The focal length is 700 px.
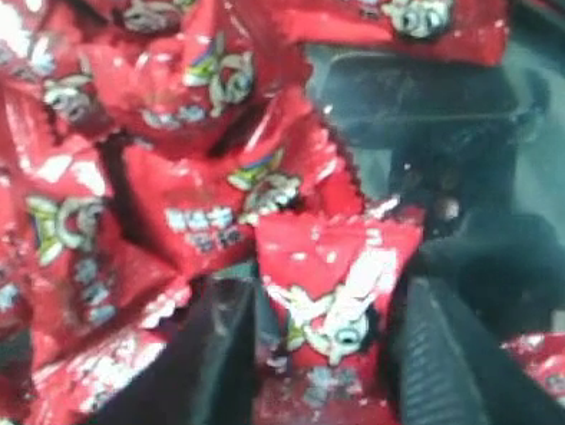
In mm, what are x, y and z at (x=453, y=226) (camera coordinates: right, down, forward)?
(31, 3, 126)

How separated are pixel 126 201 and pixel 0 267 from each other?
0.081 ft

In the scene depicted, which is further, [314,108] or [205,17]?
[314,108]

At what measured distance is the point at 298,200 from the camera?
121 millimetres

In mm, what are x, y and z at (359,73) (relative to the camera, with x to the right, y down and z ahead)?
(14, -25, 125)

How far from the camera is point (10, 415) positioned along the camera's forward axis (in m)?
0.134

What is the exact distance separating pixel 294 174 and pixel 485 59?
38mm

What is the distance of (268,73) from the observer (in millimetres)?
117

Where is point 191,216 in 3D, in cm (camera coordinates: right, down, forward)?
(-1.5, 0.0, 12.0)

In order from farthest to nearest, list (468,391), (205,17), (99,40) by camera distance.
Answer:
(99,40), (205,17), (468,391)

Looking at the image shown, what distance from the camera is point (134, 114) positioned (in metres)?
0.119

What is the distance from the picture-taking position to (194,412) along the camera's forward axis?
0.080m

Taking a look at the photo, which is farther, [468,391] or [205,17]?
[205,17]

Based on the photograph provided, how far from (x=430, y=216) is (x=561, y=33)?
0.039 meters

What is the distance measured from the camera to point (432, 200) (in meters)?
0.126

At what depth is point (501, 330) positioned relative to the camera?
126mm

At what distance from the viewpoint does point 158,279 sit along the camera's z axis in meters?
0.126

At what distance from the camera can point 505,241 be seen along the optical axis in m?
0.124

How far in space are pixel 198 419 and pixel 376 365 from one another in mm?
42

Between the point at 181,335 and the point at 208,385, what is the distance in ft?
0.044

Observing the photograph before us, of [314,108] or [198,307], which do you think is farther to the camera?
[314,108]

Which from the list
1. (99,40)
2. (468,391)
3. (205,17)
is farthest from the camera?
(99,40)

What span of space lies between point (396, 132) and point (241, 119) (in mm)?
29
